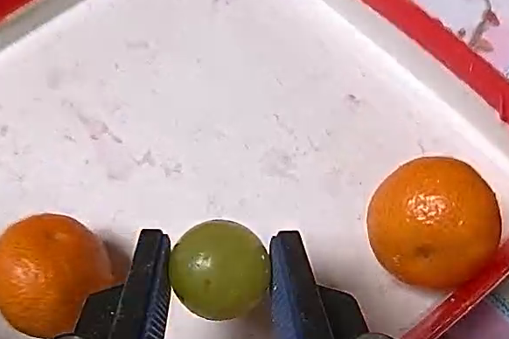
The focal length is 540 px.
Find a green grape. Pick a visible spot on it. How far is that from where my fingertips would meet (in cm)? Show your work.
Where the fingertips would meet: at (220, 256), depth ≈ 12.9 cm
Green grape: at (220, 268), depth ≈ 11.4 cm
Ahead = object depth - fingertip depth = 11.4 - 12.9 = -1.5 cm
Right of the fingertips ≈ 0.0 cm
Down from the fingertips ≈ -0.2 cm
Straight-line distance = sqrt(ahead^2 + right^2 + down^2) = sqrt((-1.5)^2 + 0.0^2 + (-0.2)^2) = 1.5 cm
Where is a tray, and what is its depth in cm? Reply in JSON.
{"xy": [385, 10], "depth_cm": 18.1}
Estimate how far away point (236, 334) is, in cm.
14.4
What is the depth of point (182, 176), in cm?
17.7
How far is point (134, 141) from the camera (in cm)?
18.9
